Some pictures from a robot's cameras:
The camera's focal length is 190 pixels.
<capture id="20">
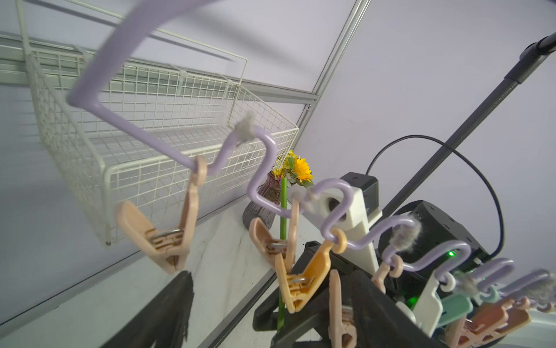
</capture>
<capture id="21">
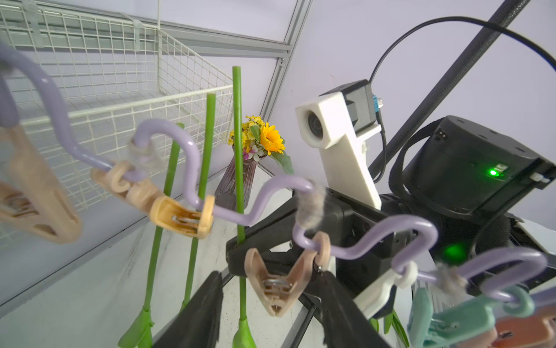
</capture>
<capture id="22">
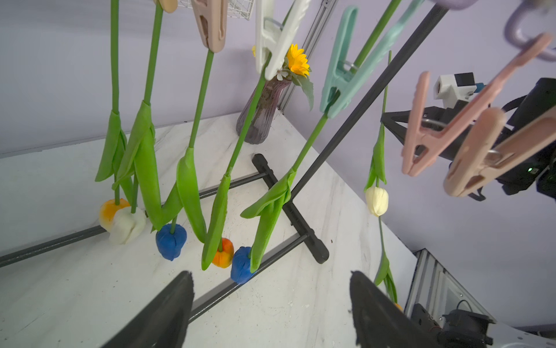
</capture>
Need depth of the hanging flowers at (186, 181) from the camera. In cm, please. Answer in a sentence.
The depth of the hanging flowers at (186, 181) is 21 centimeters.
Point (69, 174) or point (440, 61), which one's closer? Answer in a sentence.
Weighing point (440, 61) against point (69, 174) for camera distance, the nearer is point (69, 174).
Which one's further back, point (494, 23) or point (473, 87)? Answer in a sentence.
Of point (494, 23) and point (473, 87), the one sitting further away is point (494, 23).
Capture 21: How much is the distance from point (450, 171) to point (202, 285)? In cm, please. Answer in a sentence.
The distance from point (450, 171) to point (202, 285) is 18 centimeters.
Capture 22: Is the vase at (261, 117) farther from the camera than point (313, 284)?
Yes
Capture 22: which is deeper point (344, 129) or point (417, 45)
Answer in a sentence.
Between point (417, 45) and point (344, 129), the one that lies farther from the camera is point (344, 129).
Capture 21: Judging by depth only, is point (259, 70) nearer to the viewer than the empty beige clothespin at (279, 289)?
No
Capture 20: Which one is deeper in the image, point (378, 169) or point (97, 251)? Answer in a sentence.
Of point (97, 251) and point (378, 169), the one with the larger depth is point (378, 169).
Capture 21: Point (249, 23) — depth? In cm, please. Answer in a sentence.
Relative to the camera, point (249, 23) sits at a depth of 43 centimeters.
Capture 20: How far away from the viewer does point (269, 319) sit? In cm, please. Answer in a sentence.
From where the picture was taken, point (269, 319) is about 15 centimeters away.
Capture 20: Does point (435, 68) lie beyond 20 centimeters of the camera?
Yes
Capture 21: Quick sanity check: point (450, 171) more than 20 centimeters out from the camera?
No
